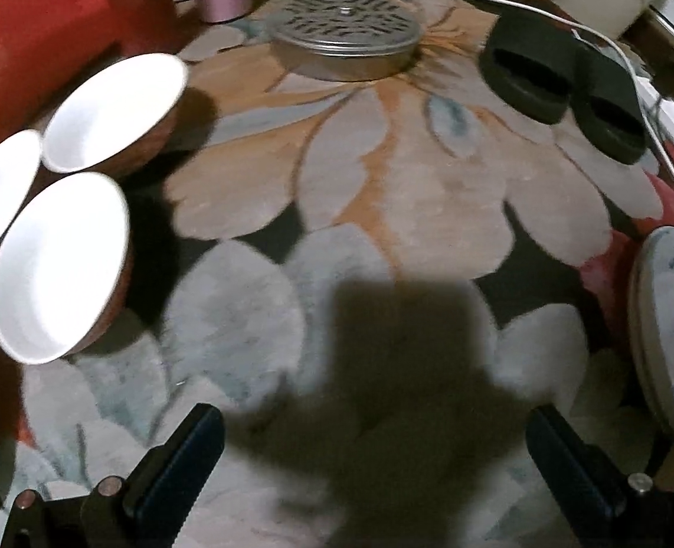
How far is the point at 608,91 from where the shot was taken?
0.849 ft

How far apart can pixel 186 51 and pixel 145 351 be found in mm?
290

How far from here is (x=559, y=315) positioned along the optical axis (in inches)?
8.11

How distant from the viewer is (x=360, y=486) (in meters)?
0.164

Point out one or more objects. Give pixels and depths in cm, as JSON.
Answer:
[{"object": "round metal perforated lid", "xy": [345, 31], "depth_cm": 25.1}]

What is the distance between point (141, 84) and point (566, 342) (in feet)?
1.166

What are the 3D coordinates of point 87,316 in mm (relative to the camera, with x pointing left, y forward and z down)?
(122, 146, 17)

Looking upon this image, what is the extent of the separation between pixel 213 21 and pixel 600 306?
453mm

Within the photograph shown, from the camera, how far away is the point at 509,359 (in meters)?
0.193

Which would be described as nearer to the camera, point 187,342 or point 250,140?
point 187,342

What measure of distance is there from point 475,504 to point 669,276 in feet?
0.743

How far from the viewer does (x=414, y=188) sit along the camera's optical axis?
0.235 metres

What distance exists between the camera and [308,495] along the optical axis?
0.161 metres

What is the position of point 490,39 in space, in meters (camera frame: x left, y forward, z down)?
(-0.145, 0.288, -0.243)

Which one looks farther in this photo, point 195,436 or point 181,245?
point 181,245

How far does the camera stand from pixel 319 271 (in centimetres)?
20.8

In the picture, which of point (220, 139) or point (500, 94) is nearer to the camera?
point (220, 139)

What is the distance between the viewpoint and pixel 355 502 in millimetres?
160
